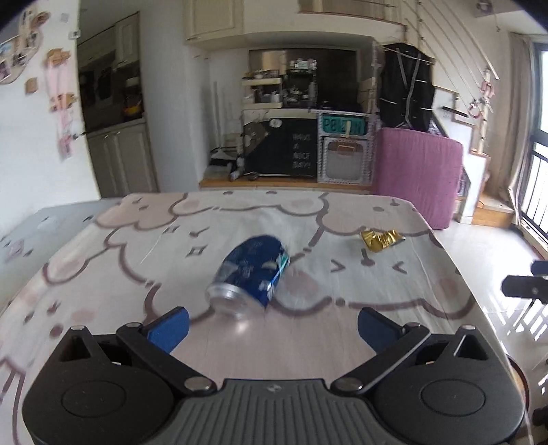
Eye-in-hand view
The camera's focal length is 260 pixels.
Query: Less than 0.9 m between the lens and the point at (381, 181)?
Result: No.
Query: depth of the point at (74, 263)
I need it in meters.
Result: 0.37 m.
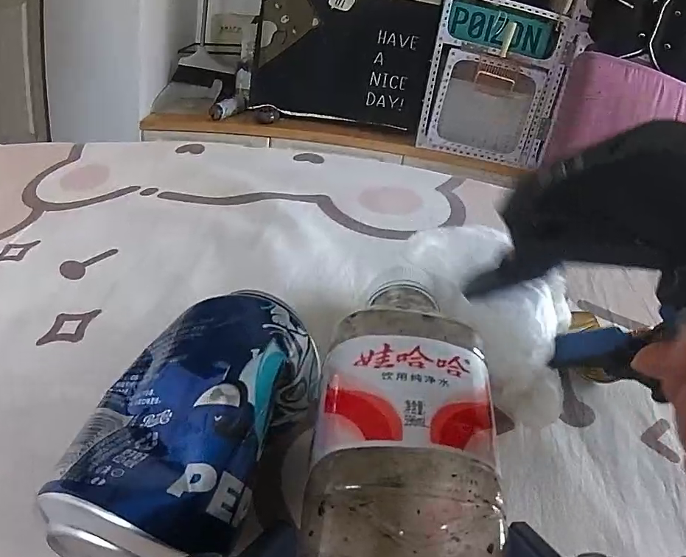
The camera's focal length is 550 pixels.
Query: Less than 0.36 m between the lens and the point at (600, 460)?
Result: Yes.
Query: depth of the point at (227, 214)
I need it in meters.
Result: 0.36 m.
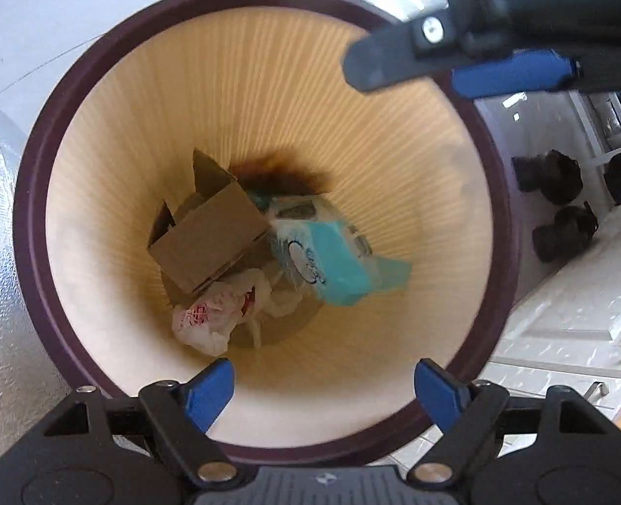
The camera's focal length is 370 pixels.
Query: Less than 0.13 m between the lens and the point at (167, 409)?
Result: Yes.
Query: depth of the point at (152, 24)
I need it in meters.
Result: 0.14 m.
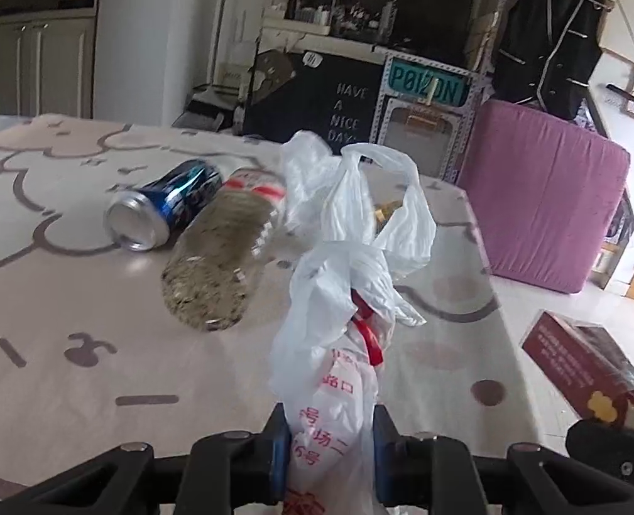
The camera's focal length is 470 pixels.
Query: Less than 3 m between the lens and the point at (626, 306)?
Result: Yes.
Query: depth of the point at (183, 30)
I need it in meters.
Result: 2.09 m.
